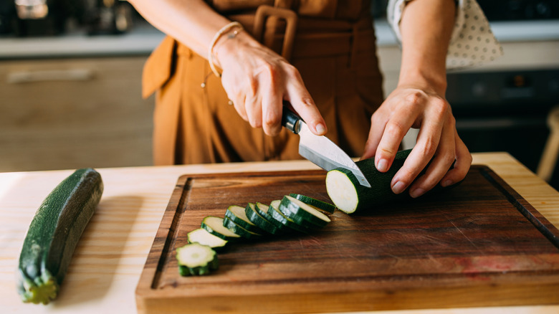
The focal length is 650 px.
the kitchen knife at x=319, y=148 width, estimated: 34mm.
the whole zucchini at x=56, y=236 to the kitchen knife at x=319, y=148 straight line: 316mm.
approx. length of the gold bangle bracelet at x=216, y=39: 65mm.
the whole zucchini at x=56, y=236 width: 50mm.
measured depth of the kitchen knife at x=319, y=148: 784mm.
